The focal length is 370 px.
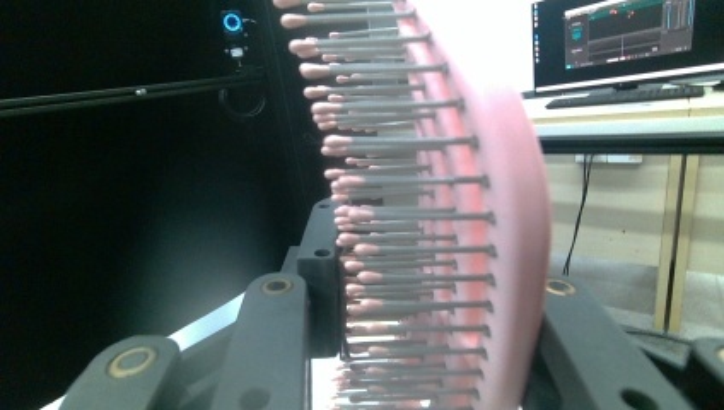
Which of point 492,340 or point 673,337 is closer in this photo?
point 492,340

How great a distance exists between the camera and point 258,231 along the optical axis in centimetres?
152.3

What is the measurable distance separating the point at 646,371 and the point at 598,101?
144.4cm

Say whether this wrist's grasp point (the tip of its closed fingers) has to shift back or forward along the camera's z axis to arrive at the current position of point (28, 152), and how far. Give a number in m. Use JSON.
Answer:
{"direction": "forward", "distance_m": 0.847}

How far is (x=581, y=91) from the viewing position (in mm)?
1426

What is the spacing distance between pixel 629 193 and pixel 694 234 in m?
0.199

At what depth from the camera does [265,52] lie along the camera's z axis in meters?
1.413

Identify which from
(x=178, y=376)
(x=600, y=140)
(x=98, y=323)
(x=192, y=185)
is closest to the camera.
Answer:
(x=178, y=376)

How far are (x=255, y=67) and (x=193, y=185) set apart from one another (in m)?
0.518

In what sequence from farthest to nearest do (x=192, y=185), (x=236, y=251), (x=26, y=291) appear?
(x=236, y=251)
(x=192, y=185)
(x=26, y=291)

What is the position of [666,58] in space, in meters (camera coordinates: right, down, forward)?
(1.018, -0.485, 1.229)

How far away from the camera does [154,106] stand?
1.194 m

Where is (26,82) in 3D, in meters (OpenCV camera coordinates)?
(-0.860, -0.312, 0.947)

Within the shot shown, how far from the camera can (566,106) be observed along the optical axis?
1.288 metres

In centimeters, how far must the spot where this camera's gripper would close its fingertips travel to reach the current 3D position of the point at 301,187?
141.9

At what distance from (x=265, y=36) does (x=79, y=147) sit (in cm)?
72.8

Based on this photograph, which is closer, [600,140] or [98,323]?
[600,140]

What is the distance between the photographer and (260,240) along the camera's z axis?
1.534m

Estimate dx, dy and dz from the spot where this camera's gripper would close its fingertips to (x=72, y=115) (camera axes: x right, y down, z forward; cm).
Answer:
(-81.3, -25.4, 91.2)

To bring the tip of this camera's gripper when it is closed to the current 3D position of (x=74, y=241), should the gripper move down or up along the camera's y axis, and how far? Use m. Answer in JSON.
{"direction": "down", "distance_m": 0.101}

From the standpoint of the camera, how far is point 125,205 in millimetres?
1156

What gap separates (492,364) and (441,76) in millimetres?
50

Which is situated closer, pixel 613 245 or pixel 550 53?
pixel 613 245

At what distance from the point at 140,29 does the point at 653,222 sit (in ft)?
5.498

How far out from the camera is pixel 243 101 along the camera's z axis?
4.732 ft

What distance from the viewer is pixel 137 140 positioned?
116.4 cm

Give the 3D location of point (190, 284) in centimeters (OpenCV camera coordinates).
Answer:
(-61.7, 29.0, 133.4)
